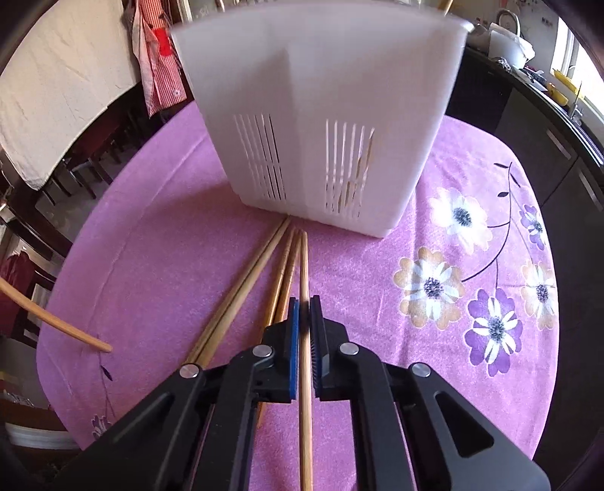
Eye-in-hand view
Please report the distance between the lens and the point at [248, 167]. Reply in plain English.
From the viewpoint of this photo, the point at [248, 167] is 0.152m away.
Who is nearer to the camera, the point at [255, 322] or the point at [327, 81]? Reply in plain English.
Between the point at [255, 322] and the point at [327, 81], the one more in the foreground is the point at [327, 81].
Estimate how far from the lens the point at [407, 305] is. Reply in plain English.
By my estimate, the point at [407, 305] is 0.149m from the camera.
Quick one: depth of the point at [181, 204]? Reply in plain English.
Relative to the camera, the point at [181, 204] sits at a depth of 0.213m.
